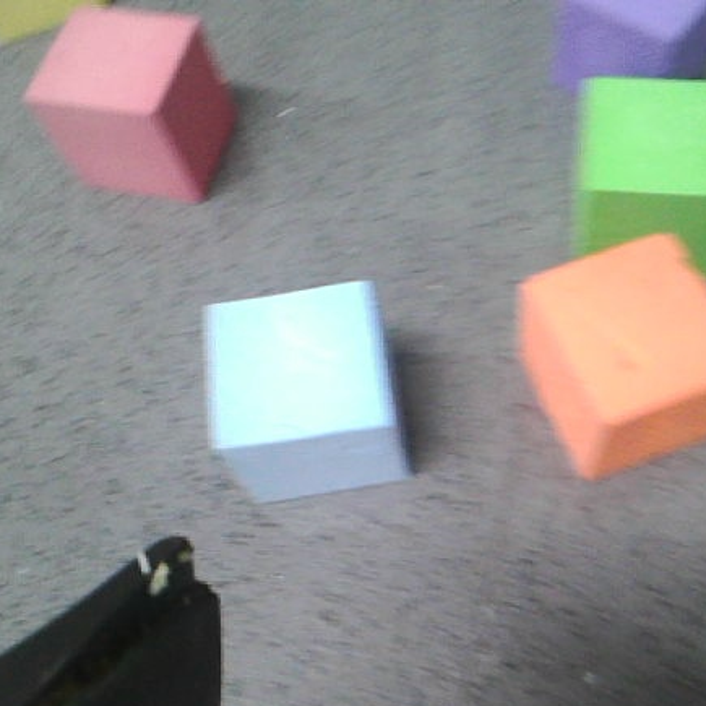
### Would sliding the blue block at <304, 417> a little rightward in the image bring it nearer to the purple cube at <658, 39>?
Yes.

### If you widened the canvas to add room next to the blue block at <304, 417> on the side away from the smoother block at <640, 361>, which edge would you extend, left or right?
Left.

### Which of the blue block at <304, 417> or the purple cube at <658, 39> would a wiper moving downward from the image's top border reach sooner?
The purple cube.

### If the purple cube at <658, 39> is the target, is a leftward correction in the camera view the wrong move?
Yes.

